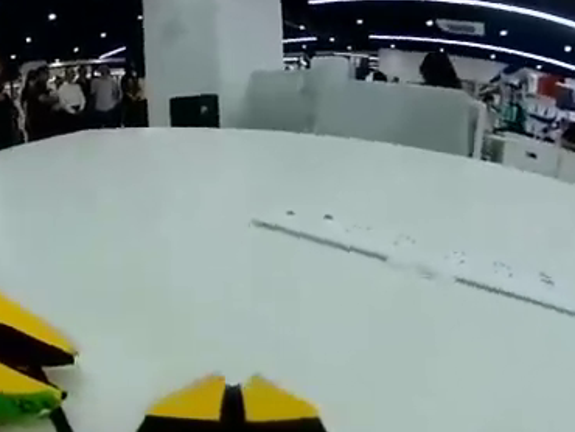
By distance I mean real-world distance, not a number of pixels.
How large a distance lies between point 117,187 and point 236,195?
0.598ft

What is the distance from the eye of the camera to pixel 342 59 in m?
2.11

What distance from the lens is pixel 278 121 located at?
1.60 metres

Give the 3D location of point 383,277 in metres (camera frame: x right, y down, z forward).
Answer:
(0.066, 0.041, 0.213)

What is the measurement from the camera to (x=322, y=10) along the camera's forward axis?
5025 mm

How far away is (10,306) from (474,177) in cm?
63.0

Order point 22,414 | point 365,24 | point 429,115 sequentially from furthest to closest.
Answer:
point 365,24 → point 429,115 → point 22,414

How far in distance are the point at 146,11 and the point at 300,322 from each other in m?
3.53

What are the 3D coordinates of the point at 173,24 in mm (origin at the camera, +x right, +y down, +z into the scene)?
(-983, -1809, 2520)

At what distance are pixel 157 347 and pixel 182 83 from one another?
9.830 ft

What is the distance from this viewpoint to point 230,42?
252.2cm

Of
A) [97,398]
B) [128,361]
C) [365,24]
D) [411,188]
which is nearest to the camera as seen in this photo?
[97,398]

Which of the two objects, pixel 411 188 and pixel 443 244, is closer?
pixel 443 244

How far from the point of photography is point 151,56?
2780 mm

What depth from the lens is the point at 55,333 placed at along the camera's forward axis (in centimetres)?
11.0

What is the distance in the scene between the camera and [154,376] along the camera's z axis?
0.12 metres

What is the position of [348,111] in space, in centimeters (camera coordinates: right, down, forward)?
(20.5, -33.3, 99.9)

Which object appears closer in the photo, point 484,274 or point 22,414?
point 22,414

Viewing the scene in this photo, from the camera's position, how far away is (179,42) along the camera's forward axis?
101.17 inches

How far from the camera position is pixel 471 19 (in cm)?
443.8

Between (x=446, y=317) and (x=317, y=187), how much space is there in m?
0.26

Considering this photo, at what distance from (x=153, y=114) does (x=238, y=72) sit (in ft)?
3.37

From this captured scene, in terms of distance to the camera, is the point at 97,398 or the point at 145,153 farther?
the point at 145,153
